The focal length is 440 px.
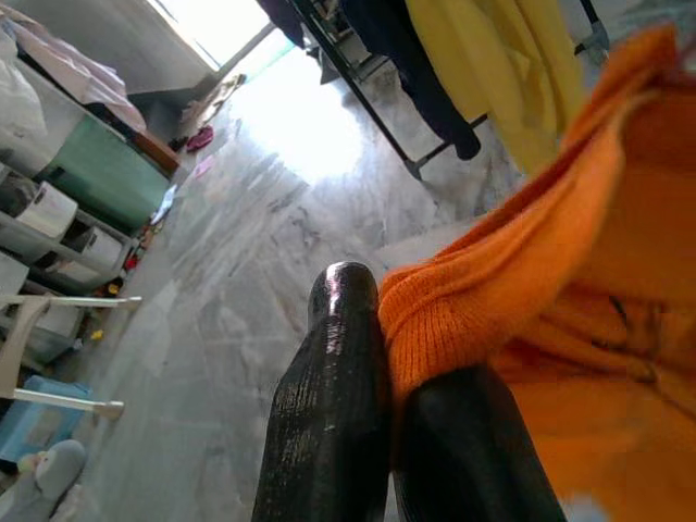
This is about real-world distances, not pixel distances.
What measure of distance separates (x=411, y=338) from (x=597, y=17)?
1.27 metres

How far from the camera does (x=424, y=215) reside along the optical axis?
114.0cm

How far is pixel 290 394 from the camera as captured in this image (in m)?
0.06

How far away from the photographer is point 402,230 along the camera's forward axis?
1.16m

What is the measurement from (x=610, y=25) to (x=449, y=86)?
0.77m

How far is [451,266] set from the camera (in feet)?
0.23

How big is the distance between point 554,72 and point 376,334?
719 millimetres

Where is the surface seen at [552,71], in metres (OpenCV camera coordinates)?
(0.300, -0.281, 0.652)

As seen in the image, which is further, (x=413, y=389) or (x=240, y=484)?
(x=240, y=484)

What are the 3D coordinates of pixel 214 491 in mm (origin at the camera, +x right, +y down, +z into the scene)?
(-325, 550, 1055)

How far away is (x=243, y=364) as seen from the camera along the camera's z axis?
4.055 feet

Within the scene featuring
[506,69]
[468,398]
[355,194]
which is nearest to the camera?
[468,398]

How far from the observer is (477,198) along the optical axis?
106.5 cm

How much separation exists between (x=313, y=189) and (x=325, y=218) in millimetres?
177

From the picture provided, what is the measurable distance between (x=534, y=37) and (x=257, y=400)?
97.9cm

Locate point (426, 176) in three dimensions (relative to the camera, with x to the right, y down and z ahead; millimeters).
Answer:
(208, -230, 1208)

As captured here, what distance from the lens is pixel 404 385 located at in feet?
0.20

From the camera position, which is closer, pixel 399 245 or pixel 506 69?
pixel 506 69

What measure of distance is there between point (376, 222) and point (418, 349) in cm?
118.0

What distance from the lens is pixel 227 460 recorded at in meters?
1.08

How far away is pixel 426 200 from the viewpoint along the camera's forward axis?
116.3 centimetres

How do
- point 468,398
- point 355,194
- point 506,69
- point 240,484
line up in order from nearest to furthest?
point 468,398, point 506,69, point 240,484, point 355,194
